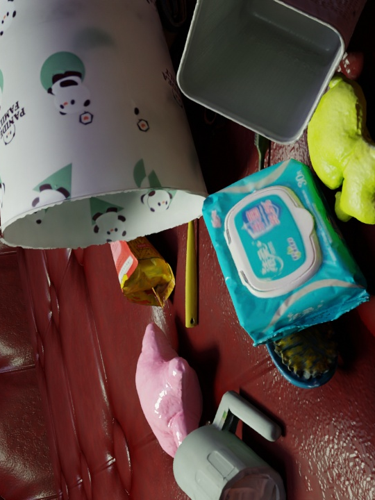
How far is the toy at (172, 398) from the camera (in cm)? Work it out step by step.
Edges: (149, 322), (183, 440)
Actual size ≈ 16.1 cm
Size in the image = √((183 - 149)² + (440 - 322)²) = 123 px
Focal length ≈ 640 px
Depth = focal length × actual size / size in the image = 640 × 16.1 / 123 = 83.8 cm
